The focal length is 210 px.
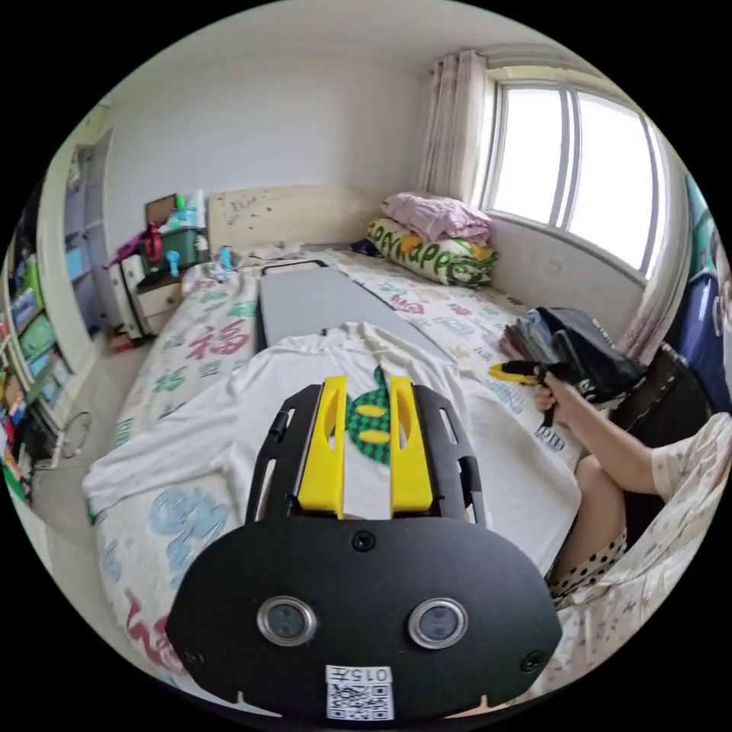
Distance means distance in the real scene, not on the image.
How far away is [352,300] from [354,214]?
1.903 meters

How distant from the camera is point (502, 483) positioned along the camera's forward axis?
37.6 centimetres

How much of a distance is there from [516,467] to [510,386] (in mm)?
342

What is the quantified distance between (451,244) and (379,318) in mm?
1056

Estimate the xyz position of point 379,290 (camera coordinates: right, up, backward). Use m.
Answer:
(0.068, 0.476, -1.180)

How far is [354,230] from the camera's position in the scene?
2228 mm

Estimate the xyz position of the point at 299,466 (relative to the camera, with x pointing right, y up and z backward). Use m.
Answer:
(-0.025, -0.034, -0.071)

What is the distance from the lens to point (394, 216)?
1.722m

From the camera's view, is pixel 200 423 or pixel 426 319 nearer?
pixel 200 423

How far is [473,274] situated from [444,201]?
68.1 cm

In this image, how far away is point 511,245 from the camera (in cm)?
140.1

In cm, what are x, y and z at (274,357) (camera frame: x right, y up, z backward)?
(-28.4, 5.0, -61.9)

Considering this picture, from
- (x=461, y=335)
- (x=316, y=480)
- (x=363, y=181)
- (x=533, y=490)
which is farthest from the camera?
(x=363, y=181)

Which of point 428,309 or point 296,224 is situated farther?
point 296,224

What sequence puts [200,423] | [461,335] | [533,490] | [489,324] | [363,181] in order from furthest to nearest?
[363,181] > [489,324] > [461,335] > [200,423] > [533,490]

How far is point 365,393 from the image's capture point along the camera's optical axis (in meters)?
0.543

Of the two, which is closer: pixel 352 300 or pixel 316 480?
pixel 316 480

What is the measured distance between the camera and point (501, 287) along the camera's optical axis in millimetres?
1643

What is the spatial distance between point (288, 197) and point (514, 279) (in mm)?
2378

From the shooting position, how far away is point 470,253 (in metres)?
1.422

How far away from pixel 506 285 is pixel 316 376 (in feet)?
6.219

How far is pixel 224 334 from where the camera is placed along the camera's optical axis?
0.746 m

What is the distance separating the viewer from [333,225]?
2.099 m
